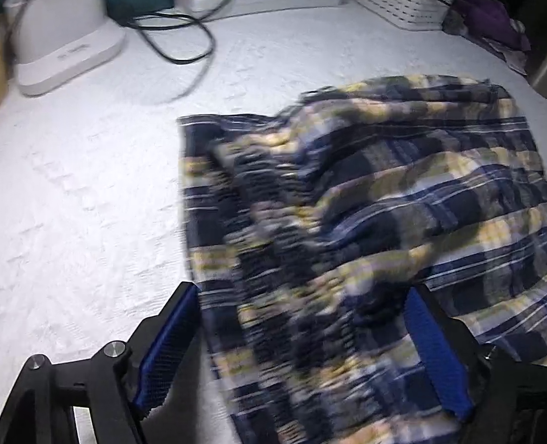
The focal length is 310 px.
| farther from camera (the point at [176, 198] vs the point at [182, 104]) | The point at [182, 104] |
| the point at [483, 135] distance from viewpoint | 151 mm |
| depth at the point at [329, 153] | 126 mm |
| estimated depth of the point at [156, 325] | 85 mm |
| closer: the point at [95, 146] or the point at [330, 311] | The point at [330, 311] |
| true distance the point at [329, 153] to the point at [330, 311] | 64 mm |
